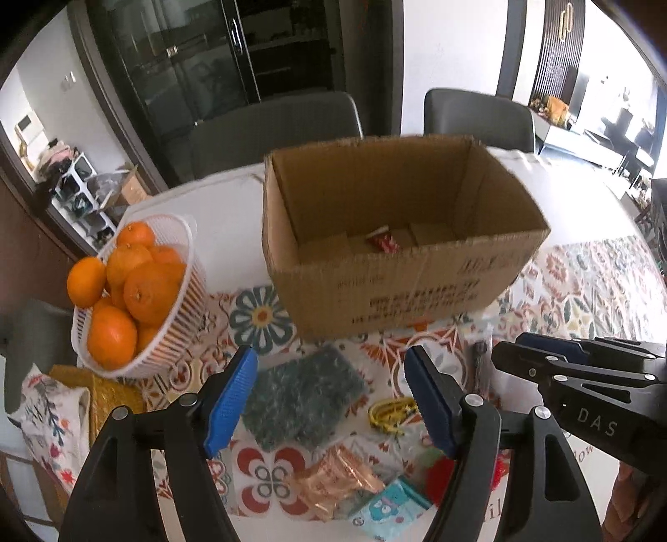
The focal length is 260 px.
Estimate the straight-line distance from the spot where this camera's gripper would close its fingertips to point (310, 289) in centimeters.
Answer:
5.3

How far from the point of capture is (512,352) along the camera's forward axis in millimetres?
118

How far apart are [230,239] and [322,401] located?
0.919 feet

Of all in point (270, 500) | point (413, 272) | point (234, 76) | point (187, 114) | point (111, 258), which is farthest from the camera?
point (187, 114)

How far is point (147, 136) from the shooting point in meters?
1.042

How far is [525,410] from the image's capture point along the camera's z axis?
0.587 ft

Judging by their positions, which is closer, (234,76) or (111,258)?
(111,258)

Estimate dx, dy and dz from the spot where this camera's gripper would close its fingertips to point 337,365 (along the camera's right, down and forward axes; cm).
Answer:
(0.7, 4.5, 11.4)

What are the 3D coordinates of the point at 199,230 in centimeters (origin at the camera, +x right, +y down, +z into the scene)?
(-22.8, -9.3, 40.0)

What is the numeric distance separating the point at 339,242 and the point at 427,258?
0.189 meters

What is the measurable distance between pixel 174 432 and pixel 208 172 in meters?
0.557

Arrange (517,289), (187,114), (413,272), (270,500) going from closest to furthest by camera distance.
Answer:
(413,272), (270,500), (517,289), (187,114)

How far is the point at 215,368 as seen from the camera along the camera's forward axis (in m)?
0.279

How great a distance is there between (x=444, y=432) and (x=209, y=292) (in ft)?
1.119

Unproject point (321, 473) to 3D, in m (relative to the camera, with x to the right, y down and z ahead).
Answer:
(-0.008, 0.178, 0.192)

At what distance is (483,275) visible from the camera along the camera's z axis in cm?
19.3

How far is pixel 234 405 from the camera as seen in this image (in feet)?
0.280

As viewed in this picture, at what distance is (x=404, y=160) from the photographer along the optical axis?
0.813 feet

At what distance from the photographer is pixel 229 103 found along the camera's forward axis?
1.037 m

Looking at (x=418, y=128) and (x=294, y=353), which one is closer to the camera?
(x=294, y=353)

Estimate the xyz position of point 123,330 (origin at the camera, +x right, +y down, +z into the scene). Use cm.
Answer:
(-22.1, 5.0, 20.5)

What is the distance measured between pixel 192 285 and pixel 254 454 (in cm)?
20.8

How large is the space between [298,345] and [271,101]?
0.461 m

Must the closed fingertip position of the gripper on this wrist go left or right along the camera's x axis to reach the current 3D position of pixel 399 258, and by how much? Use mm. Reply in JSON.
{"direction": "right", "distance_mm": 42}

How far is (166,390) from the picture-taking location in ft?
0.873

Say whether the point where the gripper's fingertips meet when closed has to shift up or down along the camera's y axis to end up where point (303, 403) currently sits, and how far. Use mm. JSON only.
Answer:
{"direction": "down", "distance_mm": 81}

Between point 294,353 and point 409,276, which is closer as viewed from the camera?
point 409,276
